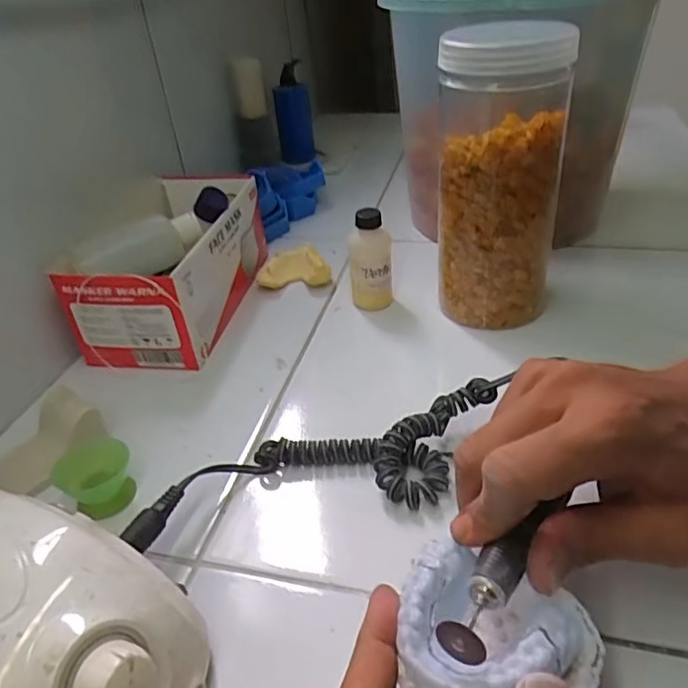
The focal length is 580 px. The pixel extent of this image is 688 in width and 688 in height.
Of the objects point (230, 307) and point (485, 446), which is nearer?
point (485, 446)

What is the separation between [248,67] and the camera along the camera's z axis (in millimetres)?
724

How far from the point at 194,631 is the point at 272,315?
1.080 ft

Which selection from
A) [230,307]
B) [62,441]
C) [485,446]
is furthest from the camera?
[230,307]

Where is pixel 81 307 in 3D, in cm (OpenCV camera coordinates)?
(-20.0, -2.8, 44.2)

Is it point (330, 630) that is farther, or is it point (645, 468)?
point (330, 630)

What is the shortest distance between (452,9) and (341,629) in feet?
1.45

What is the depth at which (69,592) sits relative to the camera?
9.06 inches

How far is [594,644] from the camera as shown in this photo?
21.3cm

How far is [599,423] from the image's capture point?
0.712ft

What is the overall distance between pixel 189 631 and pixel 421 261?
46.4 cm

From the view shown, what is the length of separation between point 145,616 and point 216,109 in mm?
632

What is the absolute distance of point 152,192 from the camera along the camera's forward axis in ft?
1.94

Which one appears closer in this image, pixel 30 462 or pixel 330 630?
pixel 330 630

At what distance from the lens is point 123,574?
9.70 inches

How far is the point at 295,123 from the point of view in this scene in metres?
0.82

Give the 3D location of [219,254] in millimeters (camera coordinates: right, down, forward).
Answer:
(-104, -74, 483)

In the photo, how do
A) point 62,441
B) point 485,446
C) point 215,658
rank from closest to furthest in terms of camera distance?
point 485,446 → point 215,658 → point 62,441

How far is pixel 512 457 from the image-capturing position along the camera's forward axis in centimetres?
21.3

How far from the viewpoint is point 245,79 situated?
0.72 meters

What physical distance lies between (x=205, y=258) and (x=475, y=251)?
0.21 meters

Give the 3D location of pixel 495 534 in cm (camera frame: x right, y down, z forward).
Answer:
(6.0, 7.6, 23.0)
